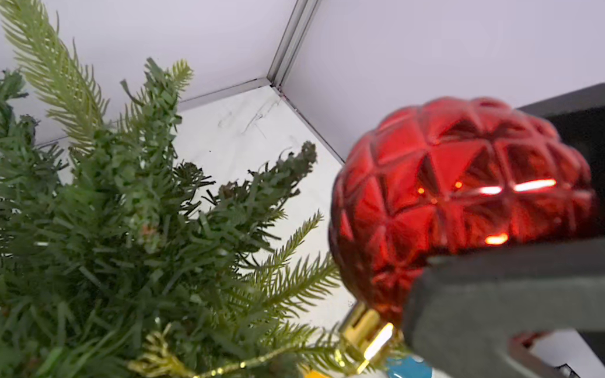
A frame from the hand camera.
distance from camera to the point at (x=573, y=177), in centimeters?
Approx. 8.4 cm.
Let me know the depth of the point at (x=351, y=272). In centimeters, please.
Approx. 9.1 cm.
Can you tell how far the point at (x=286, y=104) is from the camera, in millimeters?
Approx. 808 mm.
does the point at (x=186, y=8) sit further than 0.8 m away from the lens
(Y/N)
N.
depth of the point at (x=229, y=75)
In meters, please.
Approx. 0.752 m.
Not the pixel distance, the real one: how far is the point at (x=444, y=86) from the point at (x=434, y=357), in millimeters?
Approx. 647 mm.
